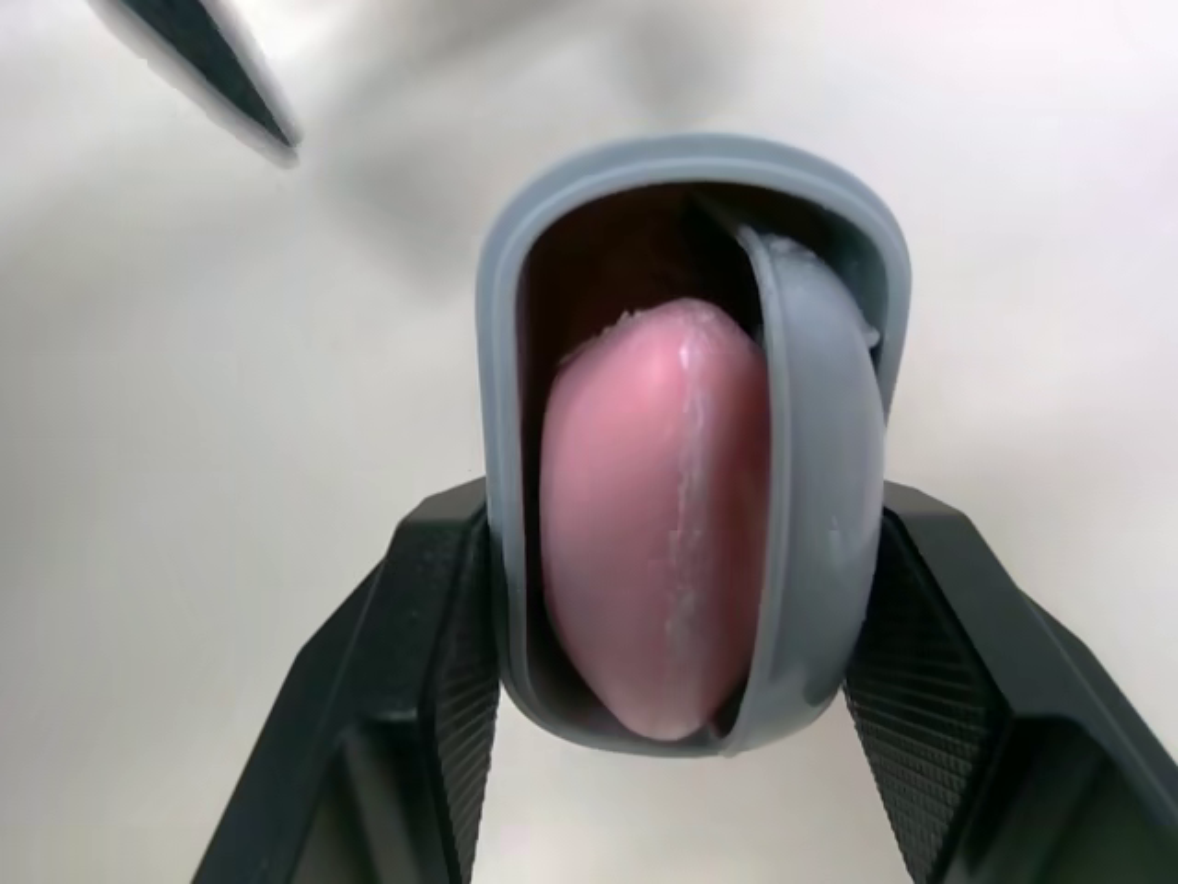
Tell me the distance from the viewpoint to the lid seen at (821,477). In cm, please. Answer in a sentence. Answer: Looking through the camera, the lid seen at (821,477) is about 5.9 centimetres away.
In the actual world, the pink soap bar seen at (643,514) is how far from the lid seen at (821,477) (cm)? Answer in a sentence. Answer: The Euclidean distance from the pink soap bar seen at (643,514) to the lid seen at (821,477) measures 1.5 centimetres.
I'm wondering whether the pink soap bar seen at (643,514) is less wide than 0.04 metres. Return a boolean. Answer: True
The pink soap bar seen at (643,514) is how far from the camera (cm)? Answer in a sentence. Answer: Measured from the camera, the pink soap bar seen at (643,514) is 6.0 centimetres away.
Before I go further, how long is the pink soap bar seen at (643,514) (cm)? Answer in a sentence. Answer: The real-world length of the pink soap bar seen at (643,514) comes to approximately 3.9 centimetres.
